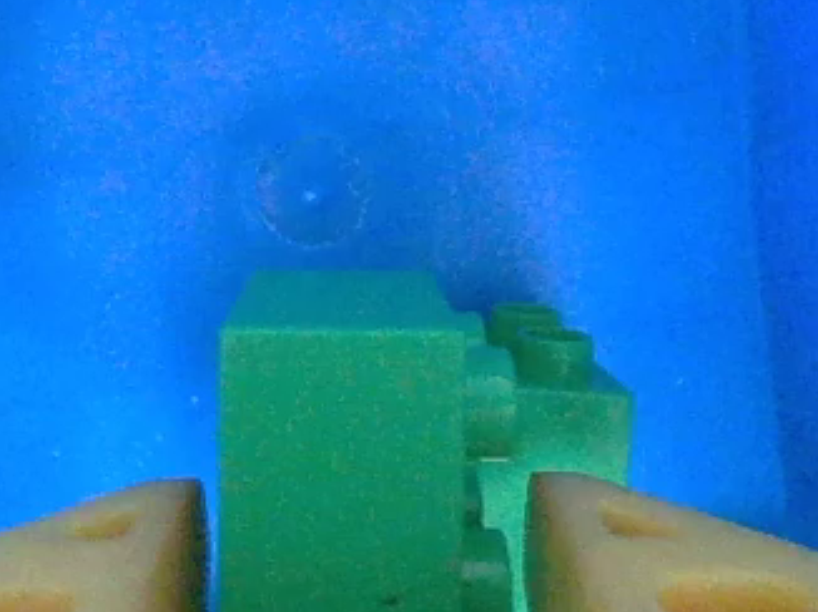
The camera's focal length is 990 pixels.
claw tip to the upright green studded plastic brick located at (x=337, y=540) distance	18 millimeters.
